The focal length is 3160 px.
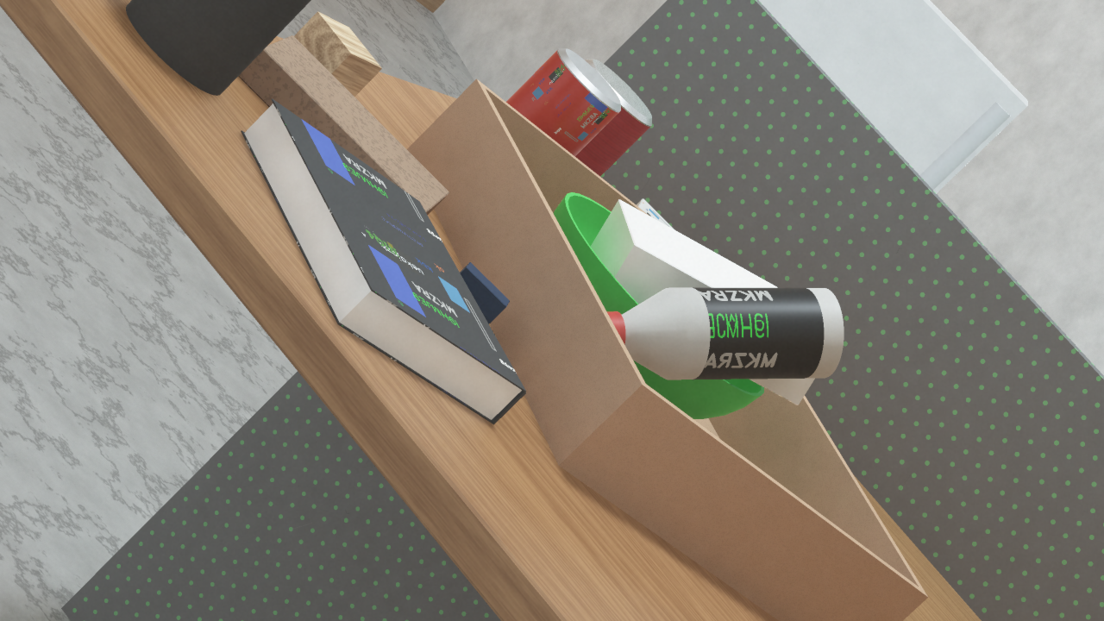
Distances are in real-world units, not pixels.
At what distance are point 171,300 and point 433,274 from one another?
1.87 m

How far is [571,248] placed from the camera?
2.11 m

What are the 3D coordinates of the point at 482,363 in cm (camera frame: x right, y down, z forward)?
(-4.2, 3.2, 191.5)

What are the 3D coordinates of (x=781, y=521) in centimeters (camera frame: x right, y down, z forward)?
(15.0, 13.8, 206.8)

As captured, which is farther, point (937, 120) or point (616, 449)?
point (937, 120)

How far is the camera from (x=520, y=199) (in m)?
2.17

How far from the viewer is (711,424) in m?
2.38

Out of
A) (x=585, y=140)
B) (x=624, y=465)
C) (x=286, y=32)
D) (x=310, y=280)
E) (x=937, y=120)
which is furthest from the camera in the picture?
(x=286, y=32)

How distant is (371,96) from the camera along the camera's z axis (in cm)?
235.6

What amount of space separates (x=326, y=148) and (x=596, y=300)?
20.2 centimetres

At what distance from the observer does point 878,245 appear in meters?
2.67

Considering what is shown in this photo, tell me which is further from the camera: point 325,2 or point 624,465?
point 325,2

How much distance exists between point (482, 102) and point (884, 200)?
519 millimetres

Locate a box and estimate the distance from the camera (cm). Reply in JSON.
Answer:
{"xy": [337, 116], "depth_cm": 211.6}

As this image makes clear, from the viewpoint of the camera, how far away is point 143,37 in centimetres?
199.7

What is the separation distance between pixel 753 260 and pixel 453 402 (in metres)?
0.83

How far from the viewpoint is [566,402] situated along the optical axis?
6.623ft

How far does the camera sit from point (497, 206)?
218.9cm
